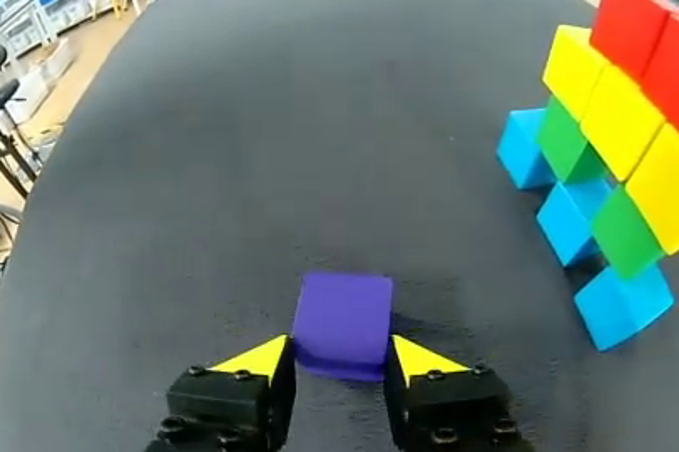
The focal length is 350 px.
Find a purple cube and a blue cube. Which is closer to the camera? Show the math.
Purple cube: pixel (343, 308), depth ≈ 10.2 cm
Blue cube: pixel (520, 158), depth ≈ 16.5 cm
Compare the depths: 10.2 < 16.5
Answer: purple cube
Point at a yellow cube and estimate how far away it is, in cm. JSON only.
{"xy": [621, 123], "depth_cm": 9.0}
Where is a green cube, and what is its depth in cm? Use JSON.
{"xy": [626, 240], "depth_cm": 9.9}
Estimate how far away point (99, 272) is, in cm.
15.1
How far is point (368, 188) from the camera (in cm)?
17.6
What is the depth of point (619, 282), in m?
0.106
